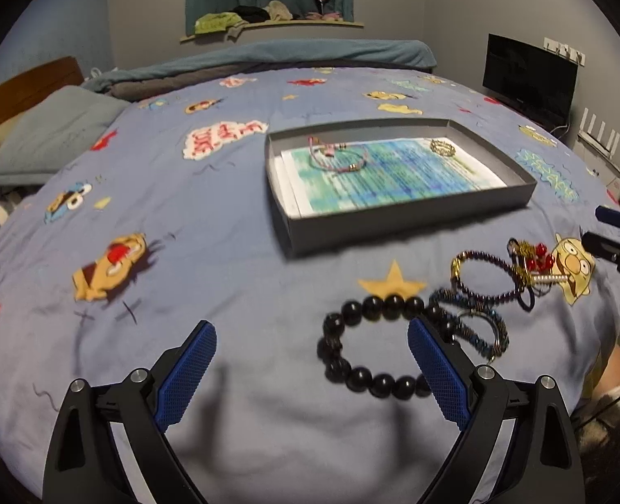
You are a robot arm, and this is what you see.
**Question:** Point (293,198) and point (459,85): which of them is farther from the lens? Answer in a sentence.
**Answer:** Point (459,85) is farther.

**Question:** Calculate the distance from point (379,207) to point (378,127). I need it in centimeters. Tell me briefly.
**Answer:** 20.9 centimeters or so.

**Question:** Say whether point (406,75) is located less than 40 centimeters from the camera that shot this. True or false?
**Answer:** false

**Question:** depth of point (185,388)
I need it in centimeters. Tell me briefly.
**Answer:** About 7.6 centimeters.

**Question:** How much distance separates the camera from point (379,207) (centimeters)? Tell me briefly.
**Answer:** About 17.5 centimeters.

